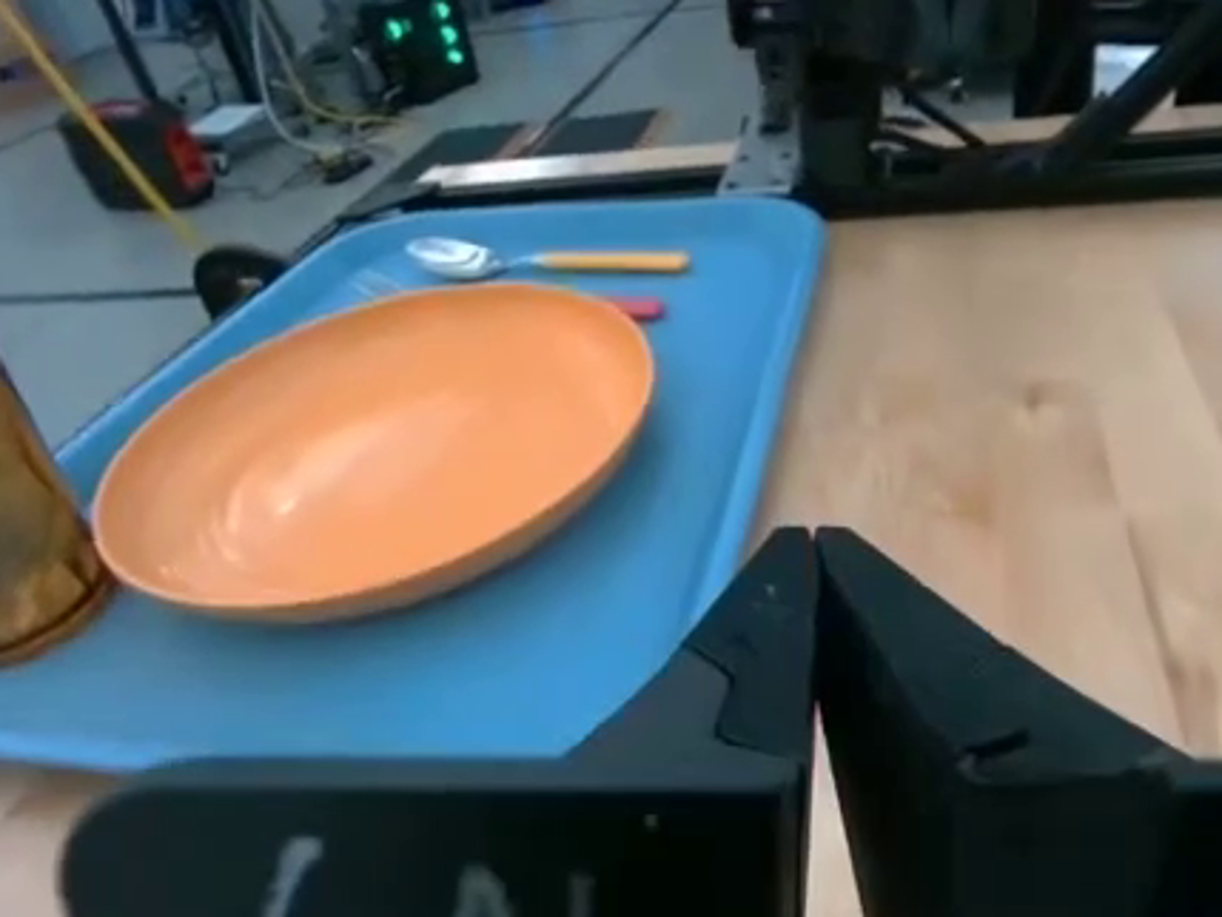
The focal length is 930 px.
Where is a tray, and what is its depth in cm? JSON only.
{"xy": [482, 673], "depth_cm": 32.7}
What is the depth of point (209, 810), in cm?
3.5
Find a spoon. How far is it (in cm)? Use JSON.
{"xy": [451, 257], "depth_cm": 62.3}
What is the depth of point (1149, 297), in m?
0.476
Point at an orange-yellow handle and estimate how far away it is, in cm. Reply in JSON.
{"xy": [559, 260], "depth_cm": 60.2}
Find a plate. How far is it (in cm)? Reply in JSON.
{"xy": [383, 454], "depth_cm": 45.3}
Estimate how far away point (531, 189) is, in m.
0.718
